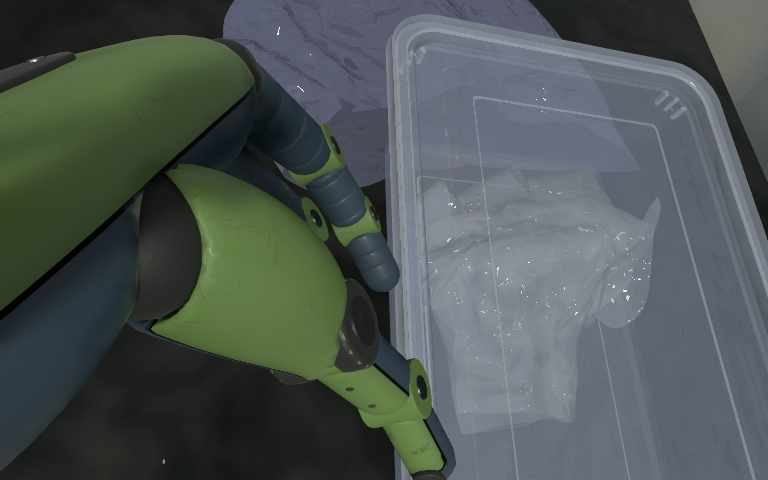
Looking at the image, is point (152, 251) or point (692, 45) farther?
point (692, 45)

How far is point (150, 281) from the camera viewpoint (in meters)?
0.08

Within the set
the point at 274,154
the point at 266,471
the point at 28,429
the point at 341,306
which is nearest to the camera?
the point at 28,429

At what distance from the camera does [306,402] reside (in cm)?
26.6

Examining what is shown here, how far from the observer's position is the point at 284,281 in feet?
0.30

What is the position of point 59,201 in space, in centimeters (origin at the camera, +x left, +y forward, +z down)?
(3.6, 6.3, -0.4)

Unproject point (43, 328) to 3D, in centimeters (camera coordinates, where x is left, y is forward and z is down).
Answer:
(3.5, 5.8, 0.9)

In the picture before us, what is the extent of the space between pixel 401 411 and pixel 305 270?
0.07m

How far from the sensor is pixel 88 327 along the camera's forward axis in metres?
0.06

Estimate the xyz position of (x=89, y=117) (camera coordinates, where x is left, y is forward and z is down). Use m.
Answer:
(0.039, 0.073, -0.016)

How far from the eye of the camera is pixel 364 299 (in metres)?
0.13

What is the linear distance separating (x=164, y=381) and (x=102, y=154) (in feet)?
0.68

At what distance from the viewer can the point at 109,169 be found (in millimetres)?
70

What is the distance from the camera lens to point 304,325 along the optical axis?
0.331 ft

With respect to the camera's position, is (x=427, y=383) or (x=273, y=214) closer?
(x=273, y=214)

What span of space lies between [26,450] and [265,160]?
18.4cm

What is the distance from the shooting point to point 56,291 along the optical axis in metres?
0.06

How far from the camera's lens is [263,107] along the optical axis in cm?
13.3

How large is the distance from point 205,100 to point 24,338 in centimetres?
5.2

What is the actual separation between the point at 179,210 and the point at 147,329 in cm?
2.0

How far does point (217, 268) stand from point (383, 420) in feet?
0.30

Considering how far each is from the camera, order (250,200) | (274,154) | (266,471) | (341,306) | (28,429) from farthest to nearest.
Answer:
(266,471) > (274,154) > (341,306) > (250,200) > (28,429)

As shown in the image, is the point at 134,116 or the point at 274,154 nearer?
the point at 134,116
